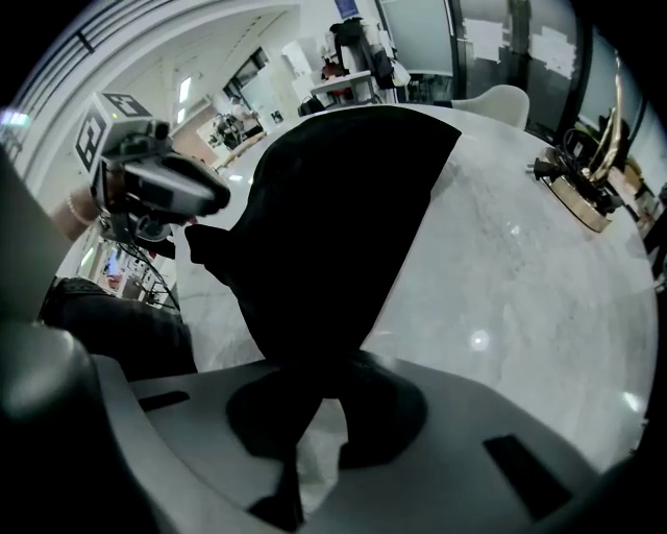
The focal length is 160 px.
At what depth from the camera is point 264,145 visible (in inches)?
16.59

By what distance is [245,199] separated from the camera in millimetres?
266

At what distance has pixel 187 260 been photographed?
0.263 meters

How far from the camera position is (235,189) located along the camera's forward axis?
0.318m

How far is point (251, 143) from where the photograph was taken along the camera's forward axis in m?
0.877

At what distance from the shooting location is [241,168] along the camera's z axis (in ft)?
1.273

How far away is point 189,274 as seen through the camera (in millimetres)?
233

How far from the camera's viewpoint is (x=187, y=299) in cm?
20.5
